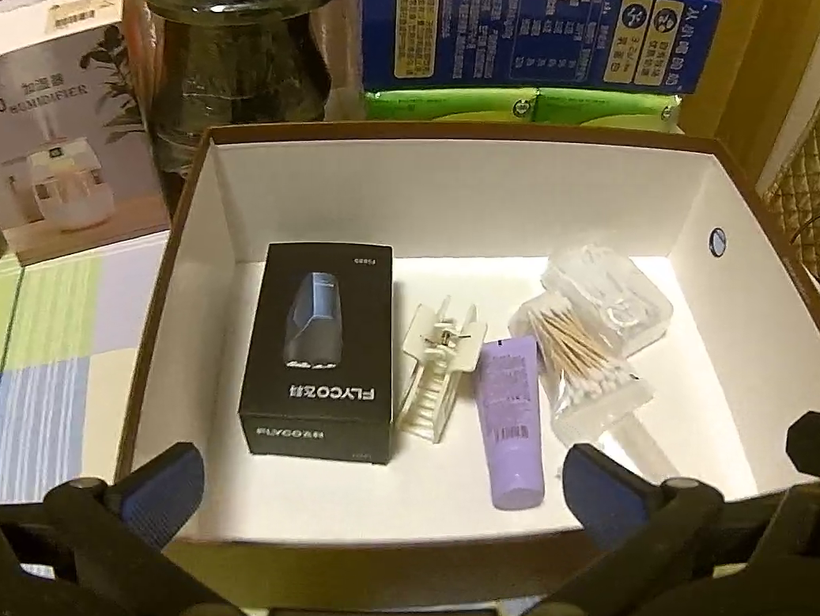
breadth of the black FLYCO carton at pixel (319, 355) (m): 0.08
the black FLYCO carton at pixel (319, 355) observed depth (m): 0.32
